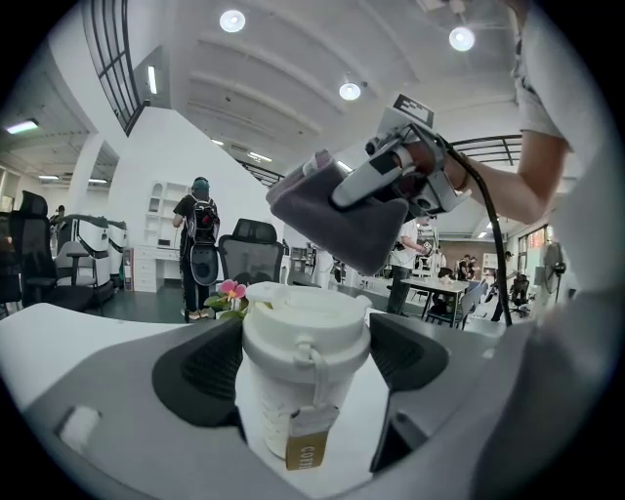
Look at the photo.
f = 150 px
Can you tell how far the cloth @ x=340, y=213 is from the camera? ~0.14m
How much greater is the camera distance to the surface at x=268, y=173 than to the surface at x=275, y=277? ~4.06m
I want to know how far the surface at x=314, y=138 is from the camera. ~5.85m
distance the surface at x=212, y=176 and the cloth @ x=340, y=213 ~3.39m
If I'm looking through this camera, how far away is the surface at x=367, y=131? ~4.34m
